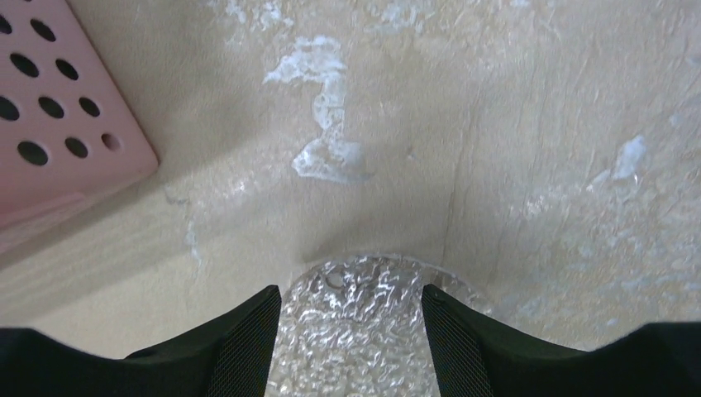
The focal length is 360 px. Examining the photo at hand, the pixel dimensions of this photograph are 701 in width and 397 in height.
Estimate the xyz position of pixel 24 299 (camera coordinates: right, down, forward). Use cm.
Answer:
(-18.9, 5.5, 20.1)

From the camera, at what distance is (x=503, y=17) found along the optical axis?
12.4cm

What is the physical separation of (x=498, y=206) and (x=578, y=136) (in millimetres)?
38

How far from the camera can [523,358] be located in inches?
2.53

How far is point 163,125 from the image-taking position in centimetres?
15.7

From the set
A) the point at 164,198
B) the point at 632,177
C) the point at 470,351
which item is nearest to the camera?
the point at 470,351

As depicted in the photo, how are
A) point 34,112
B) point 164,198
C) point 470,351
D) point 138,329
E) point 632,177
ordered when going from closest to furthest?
point 470,351, point 34,112, point 632,177, point 164,198, point 138,329

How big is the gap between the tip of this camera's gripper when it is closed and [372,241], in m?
0.024

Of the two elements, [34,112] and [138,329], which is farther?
[138,329]

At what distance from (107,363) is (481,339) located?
0.236ft

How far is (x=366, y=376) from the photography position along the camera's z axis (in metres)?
0.178

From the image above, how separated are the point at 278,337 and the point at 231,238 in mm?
55

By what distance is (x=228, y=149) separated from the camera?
0.509ft

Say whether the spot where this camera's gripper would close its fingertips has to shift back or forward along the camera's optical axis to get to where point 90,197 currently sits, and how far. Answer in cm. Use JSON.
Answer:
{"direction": "back", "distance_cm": 1.8}

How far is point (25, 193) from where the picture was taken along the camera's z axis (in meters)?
0.100

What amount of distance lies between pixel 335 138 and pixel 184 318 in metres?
0.125

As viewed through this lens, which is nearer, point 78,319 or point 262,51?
point 262,51

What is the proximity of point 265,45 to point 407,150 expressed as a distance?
0.227ft

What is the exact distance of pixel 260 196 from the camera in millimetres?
159

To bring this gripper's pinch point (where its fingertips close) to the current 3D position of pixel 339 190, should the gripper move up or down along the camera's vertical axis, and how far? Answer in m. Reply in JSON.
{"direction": "up", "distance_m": 0.041}

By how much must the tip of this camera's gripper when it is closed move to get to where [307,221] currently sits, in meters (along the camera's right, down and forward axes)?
(-0.020, -0.028, 0.013)

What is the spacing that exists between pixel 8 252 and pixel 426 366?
0.229 metres

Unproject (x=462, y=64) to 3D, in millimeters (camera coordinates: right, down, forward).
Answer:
(39, -51, 131)

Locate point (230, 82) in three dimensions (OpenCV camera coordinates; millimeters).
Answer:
(-52, -49, 146)

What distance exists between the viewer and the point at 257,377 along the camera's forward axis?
0.337 feet

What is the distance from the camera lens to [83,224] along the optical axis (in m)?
0.179

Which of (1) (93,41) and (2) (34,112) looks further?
(1) (93,41)
